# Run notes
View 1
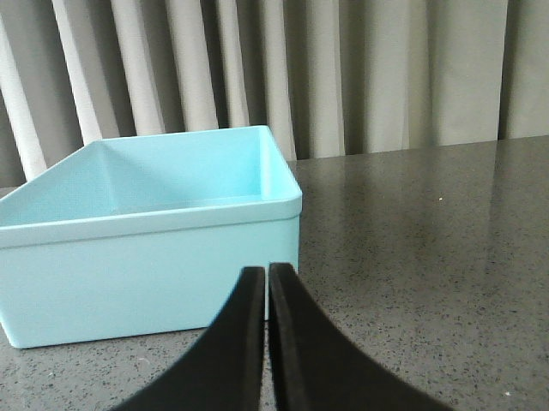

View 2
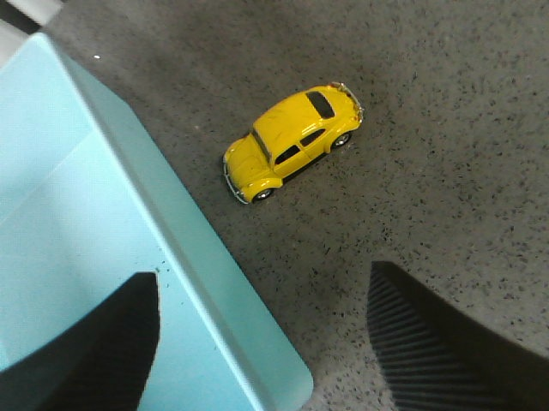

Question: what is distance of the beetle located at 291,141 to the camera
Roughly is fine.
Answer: approximately 0.28 meters

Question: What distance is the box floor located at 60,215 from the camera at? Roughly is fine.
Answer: approximately 0.39 meters

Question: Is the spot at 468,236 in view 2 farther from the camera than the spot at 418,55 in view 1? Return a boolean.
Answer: false

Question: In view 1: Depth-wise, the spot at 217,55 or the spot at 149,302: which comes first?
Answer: the spot at 149,302

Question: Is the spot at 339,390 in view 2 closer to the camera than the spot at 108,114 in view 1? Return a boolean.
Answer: true

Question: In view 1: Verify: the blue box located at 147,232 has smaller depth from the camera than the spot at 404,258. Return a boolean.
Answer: true

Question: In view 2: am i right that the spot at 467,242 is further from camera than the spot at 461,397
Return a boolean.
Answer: true

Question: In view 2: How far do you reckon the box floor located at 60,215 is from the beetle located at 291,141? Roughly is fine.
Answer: approximately 0.25 meters

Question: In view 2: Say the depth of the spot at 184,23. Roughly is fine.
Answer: approximately 0.40 meters

